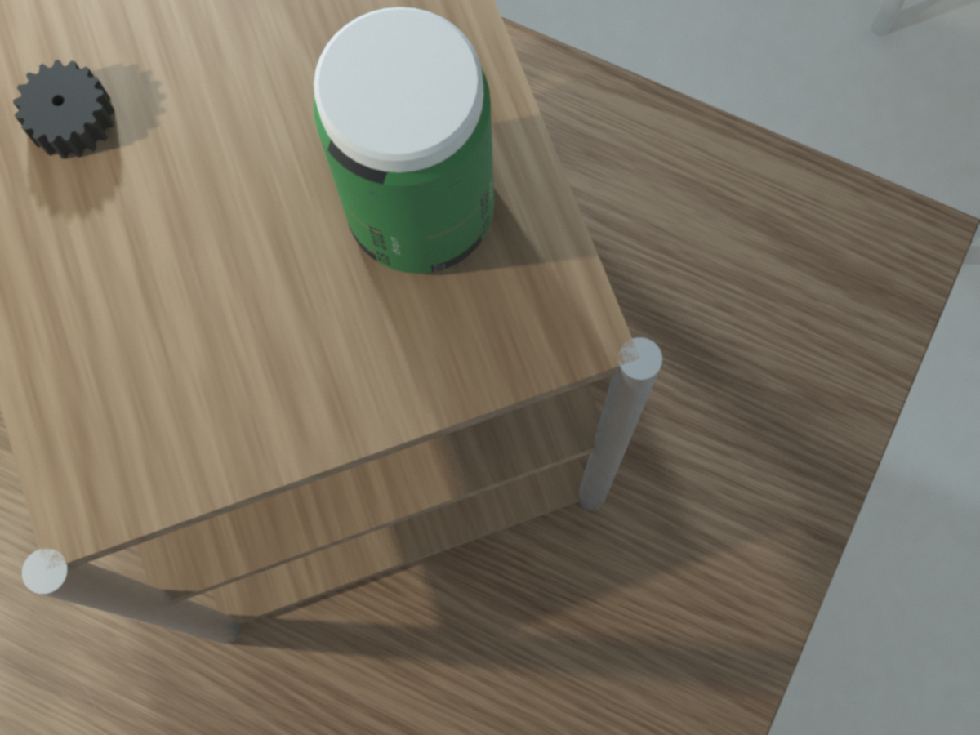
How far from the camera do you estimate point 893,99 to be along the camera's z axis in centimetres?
202.3

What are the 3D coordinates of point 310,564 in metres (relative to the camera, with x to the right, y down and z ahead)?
(-0.135, 0.149, 0.999)

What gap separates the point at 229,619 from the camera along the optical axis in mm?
964

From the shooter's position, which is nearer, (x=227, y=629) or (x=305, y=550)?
(x=305, y=550)

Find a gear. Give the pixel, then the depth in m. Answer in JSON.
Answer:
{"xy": [64, 109], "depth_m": 0.648}

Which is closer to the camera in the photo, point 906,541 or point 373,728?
point 373,728

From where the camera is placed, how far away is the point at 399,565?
100.4 centimetres

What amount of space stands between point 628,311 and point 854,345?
18.1 cm

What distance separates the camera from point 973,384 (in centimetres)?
190.6

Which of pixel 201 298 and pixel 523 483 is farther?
pixel 523 483

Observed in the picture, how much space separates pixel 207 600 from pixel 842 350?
20.89 inches

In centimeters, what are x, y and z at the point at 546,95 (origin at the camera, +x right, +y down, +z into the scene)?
(4.8, -22.8, 111.1)

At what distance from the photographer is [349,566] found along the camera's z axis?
0.998 meters

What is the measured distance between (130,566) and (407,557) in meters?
0.214

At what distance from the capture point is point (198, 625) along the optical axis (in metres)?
0.875

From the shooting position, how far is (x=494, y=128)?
0.664 m

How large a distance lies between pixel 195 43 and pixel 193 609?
36.8 centimetres

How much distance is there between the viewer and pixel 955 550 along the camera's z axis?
1845mm
